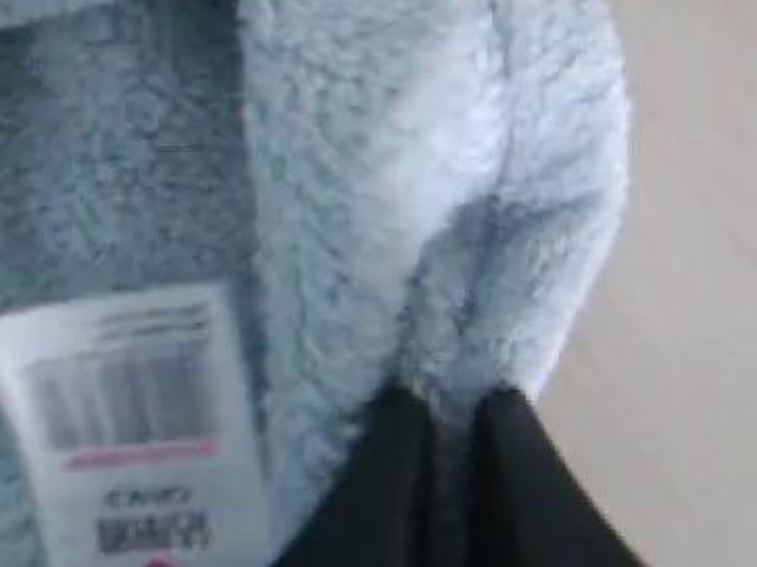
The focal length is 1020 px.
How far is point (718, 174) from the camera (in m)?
0.134
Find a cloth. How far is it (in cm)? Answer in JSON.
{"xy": [499, 157], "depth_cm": 11.9}
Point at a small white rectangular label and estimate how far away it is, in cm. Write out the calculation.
Location: (136, 449)
Opposite edges: (32, 495), (258, 445)
Apparent size = √((258 − 32)² + (495 − 445)²) = 231 px
Physical size ≈ 2.9 cm
Distance from the camera = focal length × physical size / apparent size = 1020 × 2.9 / 231 = 12.8 cm
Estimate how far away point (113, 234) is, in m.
0.124
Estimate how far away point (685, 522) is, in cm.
13.5
